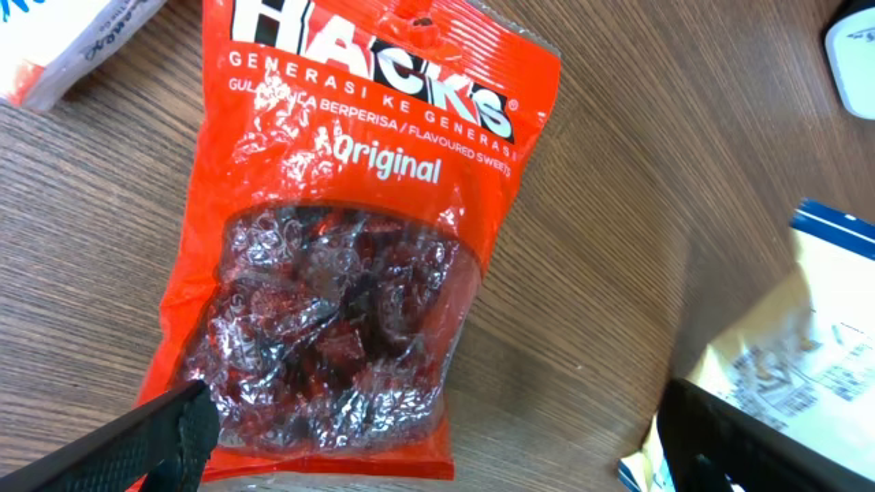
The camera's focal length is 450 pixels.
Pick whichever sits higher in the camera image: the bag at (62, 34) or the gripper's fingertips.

the bag at (62, 34)

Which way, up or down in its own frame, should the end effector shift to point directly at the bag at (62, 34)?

up

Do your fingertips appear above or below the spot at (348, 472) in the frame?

above

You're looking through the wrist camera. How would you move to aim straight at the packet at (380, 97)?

0.014 metres to the left, 0.056 metres up

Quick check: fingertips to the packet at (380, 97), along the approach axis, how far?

approx. 0.048 metres

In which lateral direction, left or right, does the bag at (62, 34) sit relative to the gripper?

left

